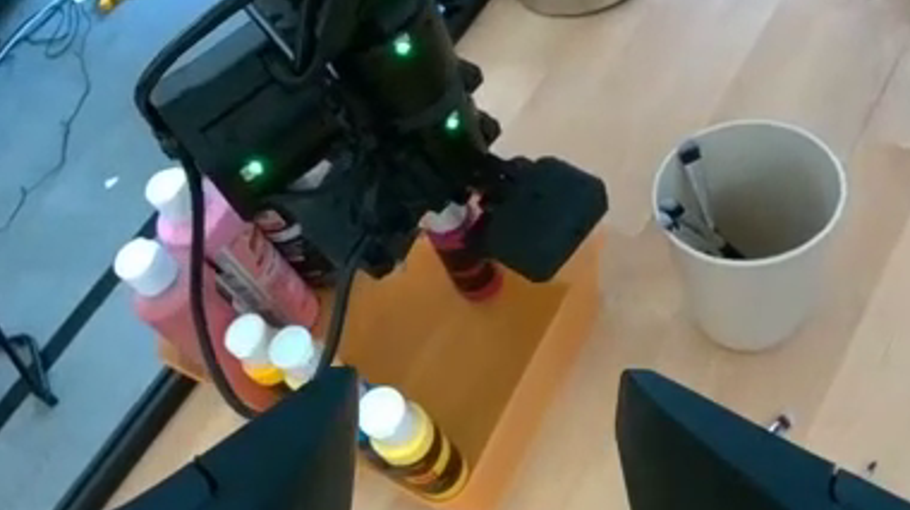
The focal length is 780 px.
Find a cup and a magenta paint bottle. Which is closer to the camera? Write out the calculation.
Cup: at (767, 171), depth: about 39.8 cm
Magenta paint bottle: at (259, 281), depth: about 51.4 cm
Compare the depths: 39.8 < 51.4
Answer: cup
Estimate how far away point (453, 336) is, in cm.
52.7
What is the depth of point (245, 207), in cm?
36.2
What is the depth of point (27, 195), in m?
2.37
